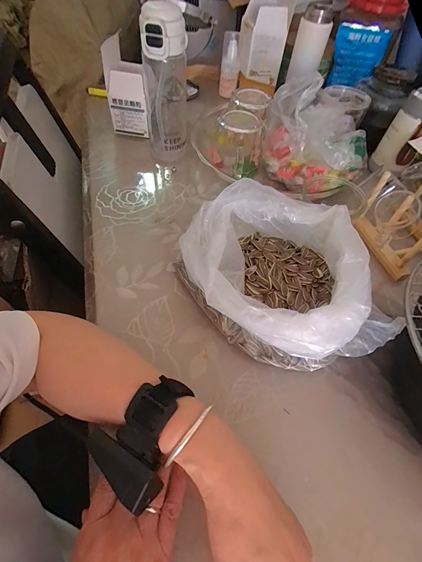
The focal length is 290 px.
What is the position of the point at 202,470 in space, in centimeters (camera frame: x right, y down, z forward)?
(-0.6, 13.5, 20.7)

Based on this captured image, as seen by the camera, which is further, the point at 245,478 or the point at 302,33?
the point at 302,33

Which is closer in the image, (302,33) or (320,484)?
(320,484)

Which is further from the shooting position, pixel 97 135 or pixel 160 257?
pixel 97 135

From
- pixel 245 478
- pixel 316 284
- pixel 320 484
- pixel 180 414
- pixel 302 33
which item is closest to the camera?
pixel 245 478

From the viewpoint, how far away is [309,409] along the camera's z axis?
319 mm

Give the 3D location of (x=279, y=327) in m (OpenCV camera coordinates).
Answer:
(0.066, 0.045, 0.282)

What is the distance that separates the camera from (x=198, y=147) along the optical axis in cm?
59.4

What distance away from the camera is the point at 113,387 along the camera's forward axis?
308 millimetres

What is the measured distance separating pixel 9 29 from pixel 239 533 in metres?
1.273

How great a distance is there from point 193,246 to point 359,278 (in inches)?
7.24

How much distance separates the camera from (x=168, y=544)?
0.233 meters

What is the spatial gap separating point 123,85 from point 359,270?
21.78 inches

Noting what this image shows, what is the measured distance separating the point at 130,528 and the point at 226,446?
0.342ft

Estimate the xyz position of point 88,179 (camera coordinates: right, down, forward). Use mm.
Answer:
(-219, -182, 523)

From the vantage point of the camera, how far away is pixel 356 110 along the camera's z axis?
53.3 cm

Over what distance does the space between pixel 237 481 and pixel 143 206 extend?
421mm

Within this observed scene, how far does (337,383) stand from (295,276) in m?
0.137

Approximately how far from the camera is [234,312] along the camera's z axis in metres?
0.287

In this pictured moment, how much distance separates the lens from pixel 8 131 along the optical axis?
425 millimetres

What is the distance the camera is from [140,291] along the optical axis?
39.2cm

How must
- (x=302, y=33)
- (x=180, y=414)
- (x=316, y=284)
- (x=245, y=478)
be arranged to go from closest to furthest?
(x=245, y=478)
(x=180, y=414)
(x=316, y=284)
(x=302, y=33)

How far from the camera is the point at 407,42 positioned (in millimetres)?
745
